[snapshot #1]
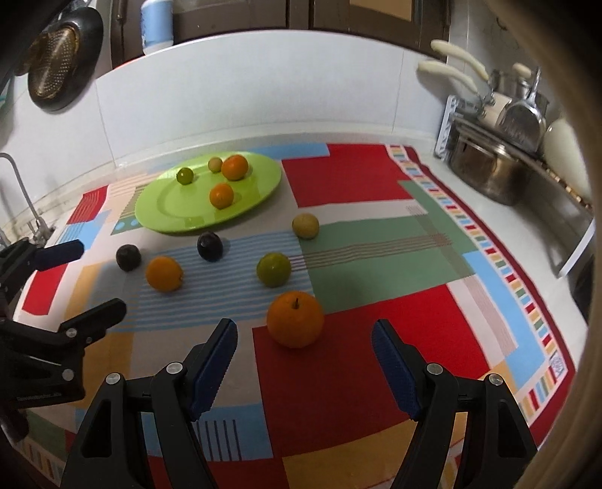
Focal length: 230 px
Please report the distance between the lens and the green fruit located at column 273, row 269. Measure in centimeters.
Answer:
18.5
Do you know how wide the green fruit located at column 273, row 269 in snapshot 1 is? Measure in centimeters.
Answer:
3.0
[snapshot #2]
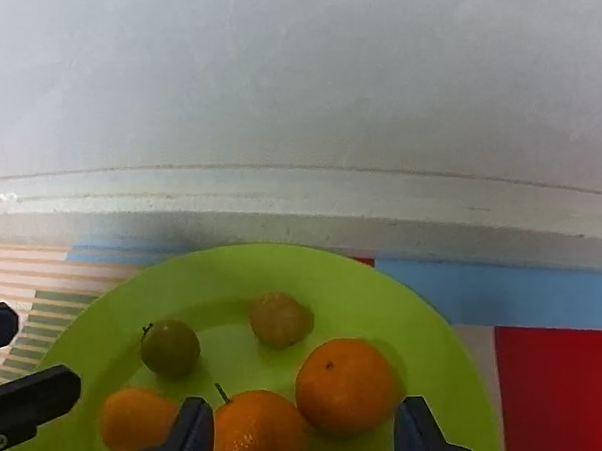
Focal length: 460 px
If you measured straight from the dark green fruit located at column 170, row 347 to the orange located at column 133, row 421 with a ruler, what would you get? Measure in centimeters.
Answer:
4.1
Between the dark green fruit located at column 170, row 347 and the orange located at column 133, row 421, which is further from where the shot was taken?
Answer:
dark green fruit
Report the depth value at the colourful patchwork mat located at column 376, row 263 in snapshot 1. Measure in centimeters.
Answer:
21.8
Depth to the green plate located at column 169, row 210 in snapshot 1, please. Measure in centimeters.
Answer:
26.7
